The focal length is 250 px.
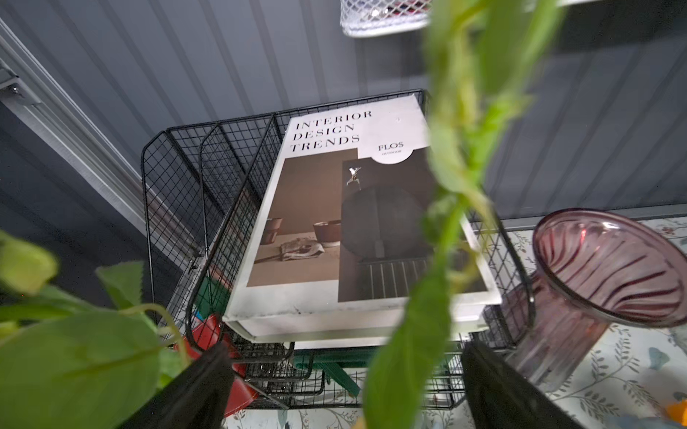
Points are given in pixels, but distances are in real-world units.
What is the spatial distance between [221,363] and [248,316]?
3.05 inches

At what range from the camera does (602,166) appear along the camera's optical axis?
0.408 metres

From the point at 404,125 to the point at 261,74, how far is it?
0.669 ft

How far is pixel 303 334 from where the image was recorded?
184 millimetres

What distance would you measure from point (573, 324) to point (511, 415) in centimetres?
21.7

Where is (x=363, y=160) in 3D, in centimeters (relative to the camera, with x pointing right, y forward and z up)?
(2.0, 25.3, 5.2)

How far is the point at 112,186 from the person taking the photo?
428 mm

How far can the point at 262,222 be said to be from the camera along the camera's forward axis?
218 mm

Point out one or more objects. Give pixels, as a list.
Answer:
- rose stem (415,318)
- wire basket (220,166)

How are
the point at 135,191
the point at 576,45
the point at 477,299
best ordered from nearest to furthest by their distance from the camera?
the point at 477,299
the point at 576,45
the point at 135,191

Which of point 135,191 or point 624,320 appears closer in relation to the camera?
point 624,320

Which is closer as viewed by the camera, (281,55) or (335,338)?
(335,338)

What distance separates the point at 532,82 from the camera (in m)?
0.325

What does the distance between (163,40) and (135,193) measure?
0.279 m

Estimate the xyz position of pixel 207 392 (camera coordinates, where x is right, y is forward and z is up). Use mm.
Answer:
(-44, 79, -53)

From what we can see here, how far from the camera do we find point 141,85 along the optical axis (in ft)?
1.127

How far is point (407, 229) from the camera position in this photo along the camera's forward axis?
186 millimetres

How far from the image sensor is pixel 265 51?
12.33 inches
